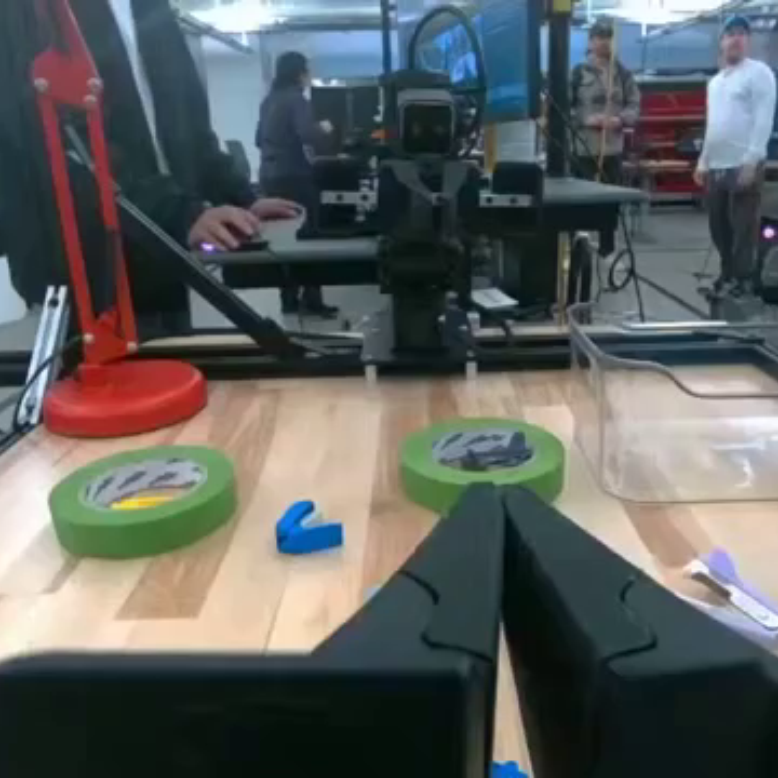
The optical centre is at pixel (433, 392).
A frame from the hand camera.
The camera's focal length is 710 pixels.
Q: Assuming camera axes x right, y down, z forward, what's the position vector of the green tape roll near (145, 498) with respect to the gripper fingertips, in inches?
A: (-7.9, 2.0, 14.2)
